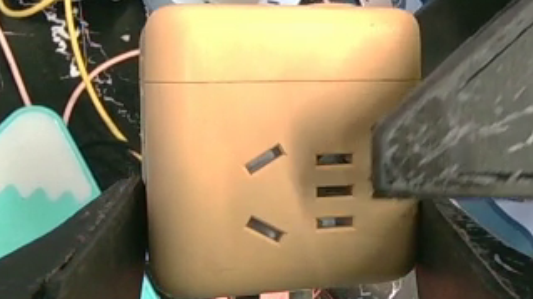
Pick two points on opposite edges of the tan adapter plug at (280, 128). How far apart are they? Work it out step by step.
Actual size ≈ 5.5 cm
Opposite edges: (280, 7), (280, 289)
Size in pixels = 289 - 7 = 282 px
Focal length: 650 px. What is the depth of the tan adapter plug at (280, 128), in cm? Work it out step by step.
Depth = focal length × actual size / size in pixels = 650 × 5.5 / 282 = 12.7 cm
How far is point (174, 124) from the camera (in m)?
0.122
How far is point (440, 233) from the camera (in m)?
0.127
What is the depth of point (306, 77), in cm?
12.5
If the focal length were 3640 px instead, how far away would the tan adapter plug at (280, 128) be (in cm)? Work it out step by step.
Depth = focal length × actual size / size in pixels = 3640 × 5.5 / 282 = 71.0 cm
